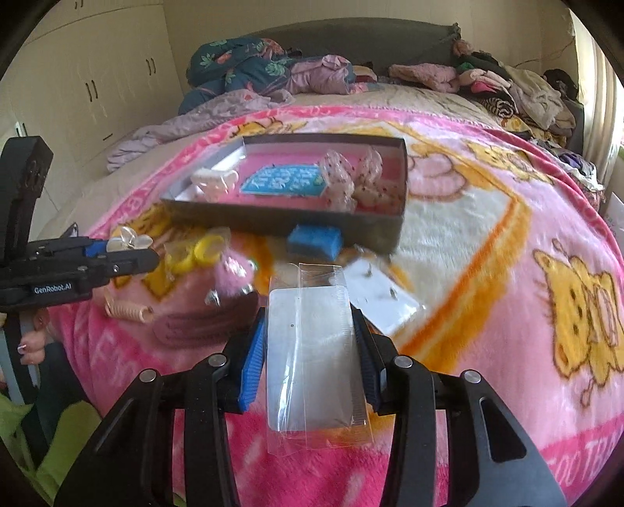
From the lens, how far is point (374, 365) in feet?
0.25

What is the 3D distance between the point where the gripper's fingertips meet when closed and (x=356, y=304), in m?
0.05

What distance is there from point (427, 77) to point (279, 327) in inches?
65.65

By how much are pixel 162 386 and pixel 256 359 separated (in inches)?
1.50

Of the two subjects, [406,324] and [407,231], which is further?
[407,231]

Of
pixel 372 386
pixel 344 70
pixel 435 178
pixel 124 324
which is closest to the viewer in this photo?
pixel 372 386

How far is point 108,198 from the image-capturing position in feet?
1.62

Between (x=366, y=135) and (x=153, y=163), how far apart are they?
0.67 metres

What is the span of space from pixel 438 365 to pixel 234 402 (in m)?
0.14

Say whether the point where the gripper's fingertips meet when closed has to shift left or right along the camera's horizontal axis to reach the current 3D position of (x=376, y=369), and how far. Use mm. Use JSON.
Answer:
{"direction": "right", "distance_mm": 22}

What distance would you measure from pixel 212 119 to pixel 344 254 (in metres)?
0.89

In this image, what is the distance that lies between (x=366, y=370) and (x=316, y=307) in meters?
0.04

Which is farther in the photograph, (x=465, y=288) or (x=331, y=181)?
(x=331, y=181)

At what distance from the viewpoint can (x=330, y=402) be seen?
0.268 feet

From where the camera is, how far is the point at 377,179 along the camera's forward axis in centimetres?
25.7

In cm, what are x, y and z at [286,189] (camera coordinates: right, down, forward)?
(-3.1, -8.8, 30.8)

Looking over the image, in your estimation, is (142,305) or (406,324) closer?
(406,324)

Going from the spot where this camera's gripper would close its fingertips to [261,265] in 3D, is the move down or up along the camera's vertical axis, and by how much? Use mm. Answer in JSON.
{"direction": "up", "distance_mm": 28}

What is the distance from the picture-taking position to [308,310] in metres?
0.11

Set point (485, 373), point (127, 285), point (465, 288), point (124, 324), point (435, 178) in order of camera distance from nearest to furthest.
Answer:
1. point (485, 373)
2. point (465, 288)
3. point (124, 324)
4. point (127, 285)
5. point (435, 178)

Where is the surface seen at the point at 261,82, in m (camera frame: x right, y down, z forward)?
(-0.252, -0.917, 1.006)

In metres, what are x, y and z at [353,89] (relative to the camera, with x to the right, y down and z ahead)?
(0.223, -0.850, 0.988)

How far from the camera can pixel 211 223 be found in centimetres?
26.6

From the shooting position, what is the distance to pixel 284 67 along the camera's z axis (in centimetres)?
98.3

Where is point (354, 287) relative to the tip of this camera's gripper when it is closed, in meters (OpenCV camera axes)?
(0.032, -0.013, 0.046)

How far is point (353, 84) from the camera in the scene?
99.4 centimetres

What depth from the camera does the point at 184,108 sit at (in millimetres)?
1011
